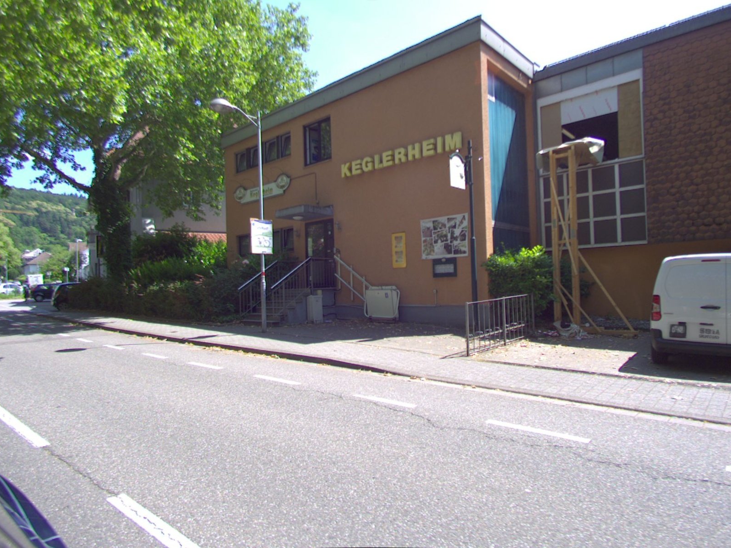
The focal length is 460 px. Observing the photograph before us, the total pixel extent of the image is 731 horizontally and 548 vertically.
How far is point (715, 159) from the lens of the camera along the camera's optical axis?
10.5 metres

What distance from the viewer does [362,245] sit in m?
14.2

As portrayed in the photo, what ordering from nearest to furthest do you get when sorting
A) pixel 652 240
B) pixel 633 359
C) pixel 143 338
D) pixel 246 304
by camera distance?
pixel 633 359 < pixel 652 240 < pixel 143 338 < pixel 246 304

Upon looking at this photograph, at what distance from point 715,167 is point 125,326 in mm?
18375

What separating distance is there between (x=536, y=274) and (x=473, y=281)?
58.6 inches

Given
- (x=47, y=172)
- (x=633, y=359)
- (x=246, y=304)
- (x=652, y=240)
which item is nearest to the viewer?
(x=633, y=359)

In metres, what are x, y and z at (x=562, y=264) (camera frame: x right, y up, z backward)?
(5.82, 0.28, -13.35)

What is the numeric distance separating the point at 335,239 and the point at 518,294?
6.36 metres

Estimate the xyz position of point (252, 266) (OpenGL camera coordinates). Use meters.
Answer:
(-3.80, 0.23, -15.45)

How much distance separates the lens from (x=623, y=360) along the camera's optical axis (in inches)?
321

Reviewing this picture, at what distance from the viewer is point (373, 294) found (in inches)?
531

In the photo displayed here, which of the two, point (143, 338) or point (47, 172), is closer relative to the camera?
point (143, 338)

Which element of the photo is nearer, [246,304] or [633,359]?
[633,359]

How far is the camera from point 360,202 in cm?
1428

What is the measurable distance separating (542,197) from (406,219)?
4297mm

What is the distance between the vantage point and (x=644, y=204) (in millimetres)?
11876

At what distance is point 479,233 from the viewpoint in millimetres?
11448

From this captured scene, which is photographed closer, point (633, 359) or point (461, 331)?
point (633, 359)

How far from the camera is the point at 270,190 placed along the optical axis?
683 inches

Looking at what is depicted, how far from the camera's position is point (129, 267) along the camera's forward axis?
828 inches

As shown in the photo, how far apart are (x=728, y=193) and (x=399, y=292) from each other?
8.22 m

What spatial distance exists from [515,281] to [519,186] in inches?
169

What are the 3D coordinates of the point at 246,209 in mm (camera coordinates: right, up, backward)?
(-4802, 2538, -18523)
